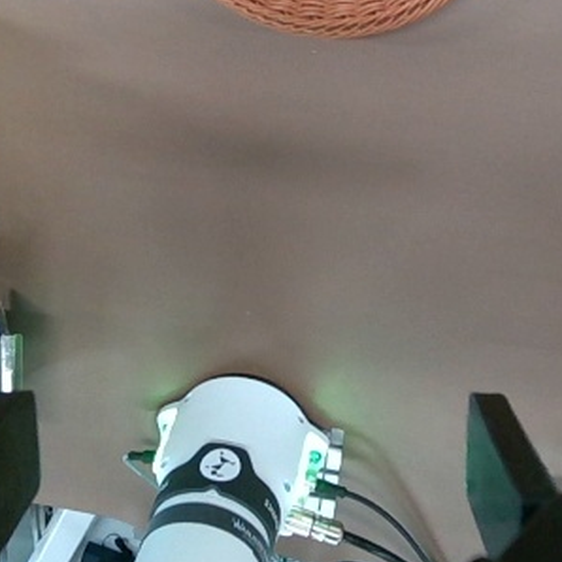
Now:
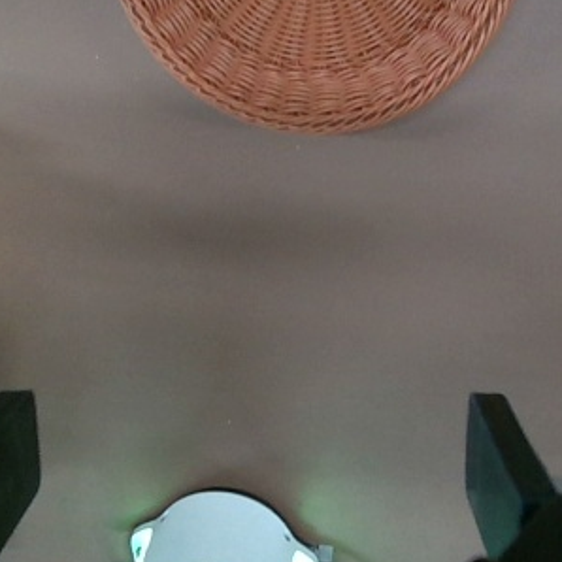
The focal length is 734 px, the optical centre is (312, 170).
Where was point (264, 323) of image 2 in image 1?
[281, 222]
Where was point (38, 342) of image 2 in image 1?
[69, 236]
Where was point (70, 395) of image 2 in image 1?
[100, 285]
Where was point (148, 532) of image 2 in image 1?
[173, 411]
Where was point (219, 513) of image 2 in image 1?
[238, 397]
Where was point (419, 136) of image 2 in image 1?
[433, 42]
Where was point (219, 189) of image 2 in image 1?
[238, 92]
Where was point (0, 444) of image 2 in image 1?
on the gripper
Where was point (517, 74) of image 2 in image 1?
out of view
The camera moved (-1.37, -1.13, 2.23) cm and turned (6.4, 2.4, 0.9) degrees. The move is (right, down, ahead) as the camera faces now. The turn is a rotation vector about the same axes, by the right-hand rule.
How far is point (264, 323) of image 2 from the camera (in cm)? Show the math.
In image 1: (281, 222)
Lens distortion: small
With the camera's turn undone = (281, 222) rotated by (-6.4, -2.4, -0.9) degrees = (251, 306)
Shift in y = 306 - 323 = -17 px
Pixels from centre = 306 - 170 = 136 px
Depth = (focal length * move down - pixels from centre * move ahead) / shift = (734 * (-1.13) - 136 * 2.23) / (-17) = (-829.42 - 303.28) / (-17) = -1132.7 / (-17) = 66.6 cm
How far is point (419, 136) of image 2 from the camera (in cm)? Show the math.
In image 1: (433, 42)
Lens distortion: small
With the camera's turn undone = (433, 42) rotated by (-6.4, -2.4, -0.9) degrees = (399, 124)
Shift in x = 399 - 419 = -20 px
Pixels from centre = 399 - 312 = 87 px
Depth = (focal length * move right - pixels from centre * move ahead) / shift = (734 * (-1.37) - 87 * 2.23) / (-20) = (-1005.58 - 194.01) / (-20) = -1199.59 / (-20) = 60.0 cm
